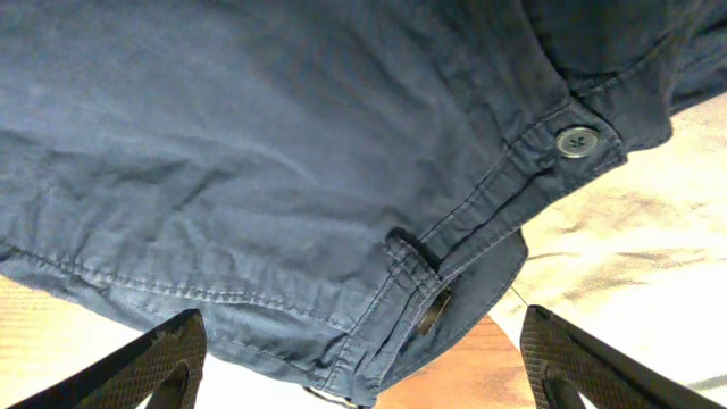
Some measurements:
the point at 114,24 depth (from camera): 0.15 m
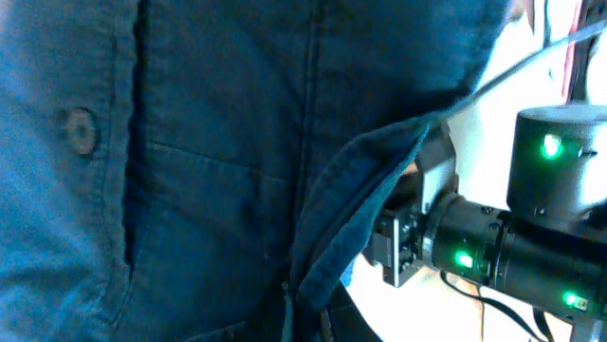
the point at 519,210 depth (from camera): 0.17 m
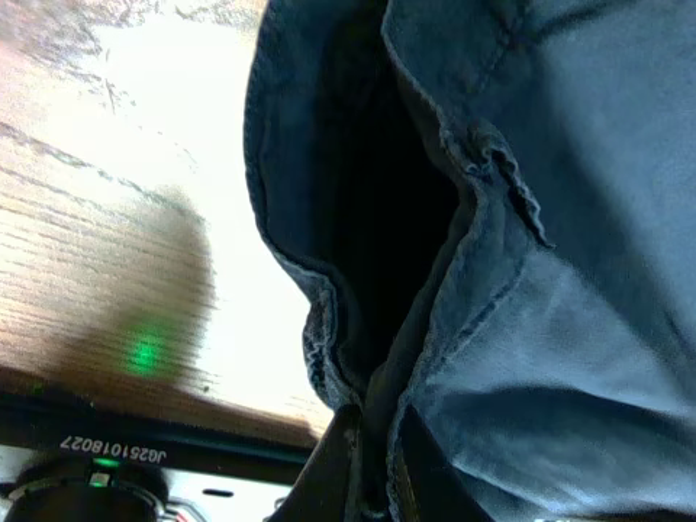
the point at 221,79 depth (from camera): 0.16 m
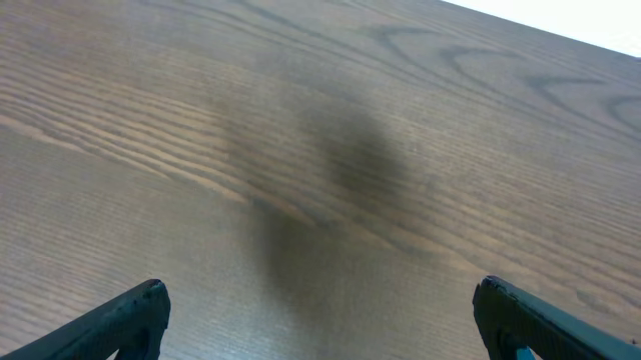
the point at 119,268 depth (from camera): 0.25 m
